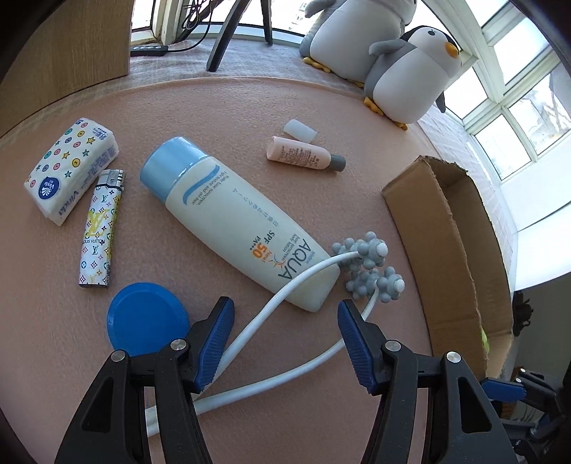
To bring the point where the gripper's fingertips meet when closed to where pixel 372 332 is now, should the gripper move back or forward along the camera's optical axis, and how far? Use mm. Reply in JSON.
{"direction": "back", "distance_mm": 43}

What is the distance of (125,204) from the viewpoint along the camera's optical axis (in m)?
0.120

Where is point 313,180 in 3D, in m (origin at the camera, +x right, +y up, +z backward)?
(0.024, 0.056, -0.187)

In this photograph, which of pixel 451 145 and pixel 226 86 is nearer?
pixel 226 86

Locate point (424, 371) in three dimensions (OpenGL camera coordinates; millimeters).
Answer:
(54, -50, -62)

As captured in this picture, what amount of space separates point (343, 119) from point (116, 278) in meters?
0.296

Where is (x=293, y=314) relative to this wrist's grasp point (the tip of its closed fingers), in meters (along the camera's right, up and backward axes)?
(0.005, -0.012, -0.008)

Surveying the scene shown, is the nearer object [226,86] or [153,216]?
[153,216]

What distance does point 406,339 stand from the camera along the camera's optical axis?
16.5 cm

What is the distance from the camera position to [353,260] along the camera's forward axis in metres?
0.139

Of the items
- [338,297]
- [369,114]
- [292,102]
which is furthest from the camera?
[369,114]

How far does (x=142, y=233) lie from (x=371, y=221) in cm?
18.9

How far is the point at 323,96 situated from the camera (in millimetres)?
257

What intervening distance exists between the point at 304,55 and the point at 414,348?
0.483m

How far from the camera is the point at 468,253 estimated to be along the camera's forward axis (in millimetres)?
249

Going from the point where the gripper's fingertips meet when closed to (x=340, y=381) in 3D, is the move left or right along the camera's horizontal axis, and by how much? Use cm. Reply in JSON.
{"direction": "right", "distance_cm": 3.9}

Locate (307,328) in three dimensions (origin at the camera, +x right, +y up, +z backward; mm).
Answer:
(14, -57, -138)

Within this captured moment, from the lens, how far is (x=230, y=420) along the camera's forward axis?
0.098 metres

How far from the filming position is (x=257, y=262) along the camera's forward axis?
12.0 cm

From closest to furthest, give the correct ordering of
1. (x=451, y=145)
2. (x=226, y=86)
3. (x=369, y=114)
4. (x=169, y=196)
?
(x=169, y=196) < (x=226, y=86) < (x=369, y=114) < (x=451, y=145)

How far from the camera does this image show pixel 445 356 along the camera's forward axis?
6.3 cm

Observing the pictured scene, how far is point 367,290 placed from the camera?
0.459ft

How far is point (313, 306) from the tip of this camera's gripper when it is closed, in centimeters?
1.8

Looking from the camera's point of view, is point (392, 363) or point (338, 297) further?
point (338, 297)

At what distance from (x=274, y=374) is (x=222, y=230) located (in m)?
0.093

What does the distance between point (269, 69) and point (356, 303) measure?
0.324 m

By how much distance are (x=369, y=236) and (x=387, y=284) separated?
0.033 meters
